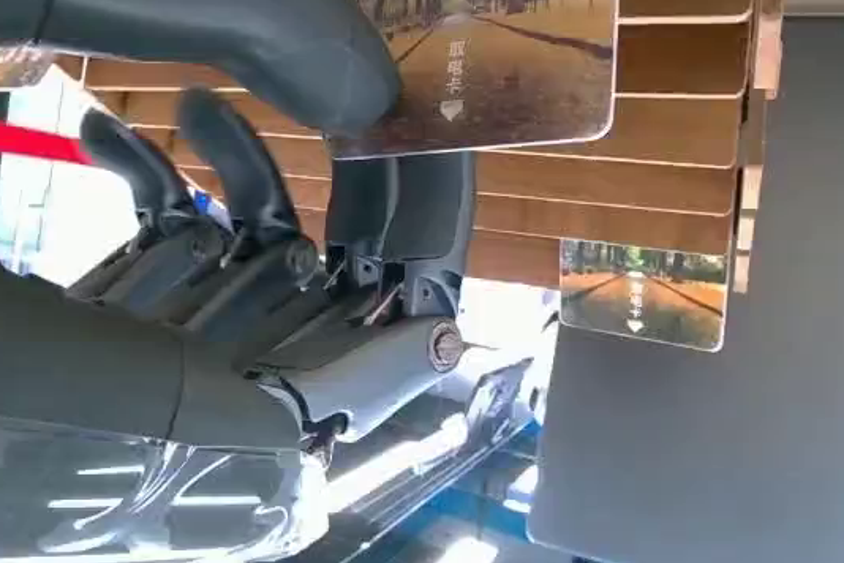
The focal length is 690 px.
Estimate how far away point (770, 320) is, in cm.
27.3
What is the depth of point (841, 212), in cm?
28.2
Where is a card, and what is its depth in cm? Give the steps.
Pixel: (644, 293)
Edge pixels: (559, 285), (726, 305)
Apparent size = sqrt((726 - 559)^2 + (305 - 285)^2) = 168 px
Real size ≈ 5.4 cm
Distance from the camera = focal length * real size / apparent size = 690 * 5.4 / 168 = 22.2 cm
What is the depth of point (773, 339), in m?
0.270
